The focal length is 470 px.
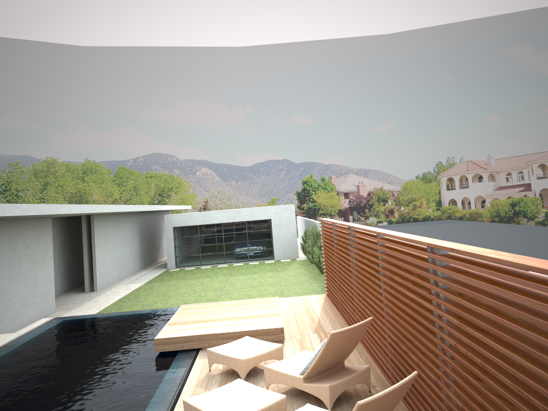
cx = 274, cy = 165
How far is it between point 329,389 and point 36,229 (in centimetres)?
1175

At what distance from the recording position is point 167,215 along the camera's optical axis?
80.6 feet

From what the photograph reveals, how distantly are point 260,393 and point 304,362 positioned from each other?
973 mm

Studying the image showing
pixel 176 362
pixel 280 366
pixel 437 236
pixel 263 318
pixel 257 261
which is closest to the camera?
pixel 280 366

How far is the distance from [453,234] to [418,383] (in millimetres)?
34413

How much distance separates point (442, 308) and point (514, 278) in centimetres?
127

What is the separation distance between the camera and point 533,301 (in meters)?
2.32

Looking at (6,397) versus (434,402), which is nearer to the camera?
(434,402)

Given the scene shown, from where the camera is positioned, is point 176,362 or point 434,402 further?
point 176,362

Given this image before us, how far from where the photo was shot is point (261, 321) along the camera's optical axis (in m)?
7.83

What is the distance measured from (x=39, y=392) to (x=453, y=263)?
553 centimetres

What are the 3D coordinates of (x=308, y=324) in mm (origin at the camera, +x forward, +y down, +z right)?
(8352, 2794, 610)

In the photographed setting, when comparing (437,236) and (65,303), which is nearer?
(65,303)

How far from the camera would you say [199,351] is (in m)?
7.55

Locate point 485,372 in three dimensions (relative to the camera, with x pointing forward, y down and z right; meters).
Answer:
(3.02, 1.32, 1.35)

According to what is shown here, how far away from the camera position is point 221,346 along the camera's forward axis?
6.44 metres

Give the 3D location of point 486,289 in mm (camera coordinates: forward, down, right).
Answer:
(3049, 799, 1368)

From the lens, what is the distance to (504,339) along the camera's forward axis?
2.64m

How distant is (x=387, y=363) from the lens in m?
5.52

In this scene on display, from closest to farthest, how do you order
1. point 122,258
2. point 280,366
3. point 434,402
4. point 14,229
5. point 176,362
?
point 434,402 < point 280,366 < point 176,362 < point 14,229 < point 122,258

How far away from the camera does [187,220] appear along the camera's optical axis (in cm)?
2457

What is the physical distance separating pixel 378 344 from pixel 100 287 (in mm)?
15392

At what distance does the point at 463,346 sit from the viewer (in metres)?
3.28
